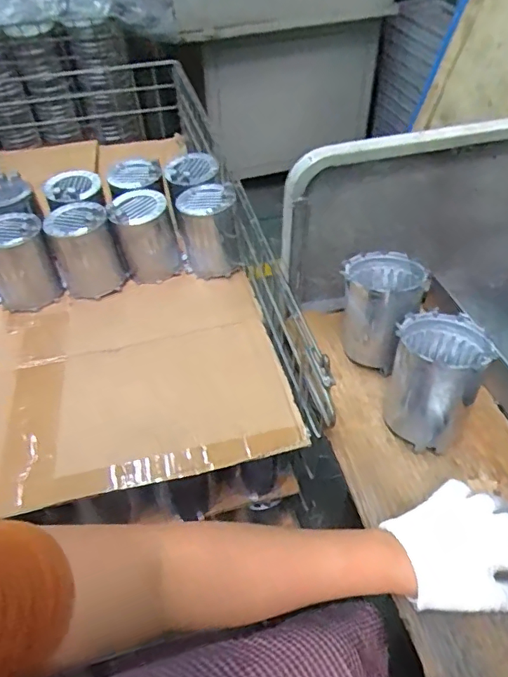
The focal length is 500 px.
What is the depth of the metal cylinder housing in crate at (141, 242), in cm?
78.5
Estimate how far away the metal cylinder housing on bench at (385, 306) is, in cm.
62.6
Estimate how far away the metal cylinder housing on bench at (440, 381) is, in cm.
55.1
